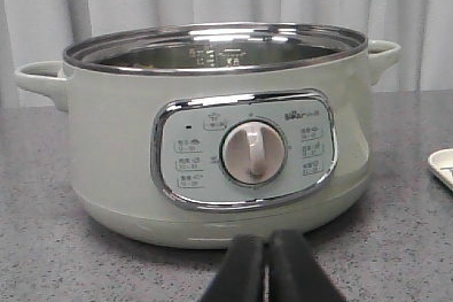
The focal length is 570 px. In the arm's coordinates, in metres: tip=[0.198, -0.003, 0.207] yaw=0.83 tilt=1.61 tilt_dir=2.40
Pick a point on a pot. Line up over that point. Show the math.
Pot: pixel (224, 134)
Going straight down, the gripper lands: below the picture
Error right in the picture ≈ -0.019 m
Error up in the picture ≈ 0.220 m
Picture right, in the arm's axes = (cos(yaw), sin(yaw)) = (cos(0.83), sin(0.83)) = (0.675, 0.738)
Picture up, in the arm's axes = (-sin(yaw), cos(yaw)) = (-0.738, 0.675)
Move = error right × picture right + error up × picture up = -0.019 × (0.675, 0.738) + 0.220 × (-0.738, 0.675) = (-0.175, 0.134) m
New position = tip + move = (0.198, -0.003) + (-0.175, 0.134) = (0.023, 0.131) m
Length of the move = √((-0.175)² + 0.134²) = 0.220 m
Lined up before moving (within 0.02 m)? 0.220 ≥ 0.02, so no
